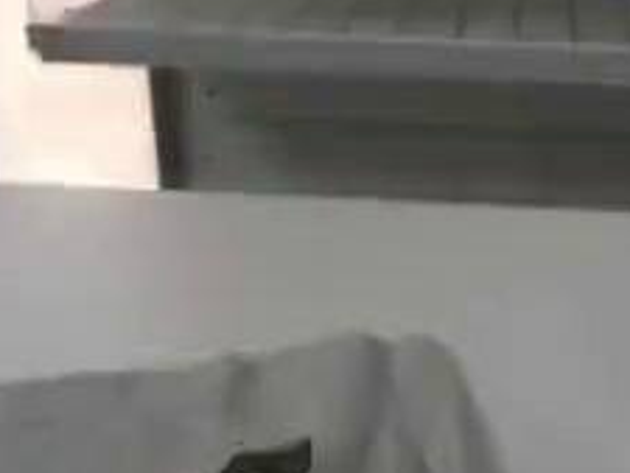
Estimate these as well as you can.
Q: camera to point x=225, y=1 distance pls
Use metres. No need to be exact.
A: 1.03 meters
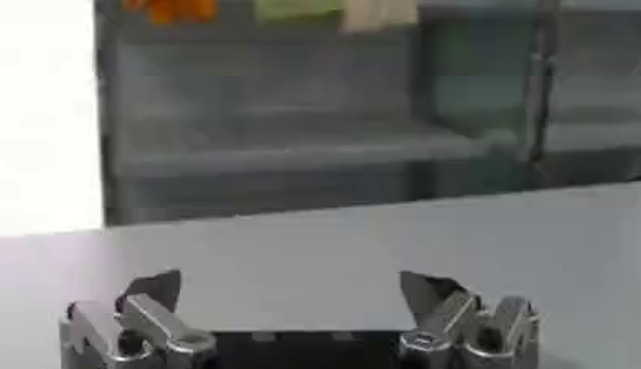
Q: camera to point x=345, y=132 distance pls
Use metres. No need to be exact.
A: 1.41 meters
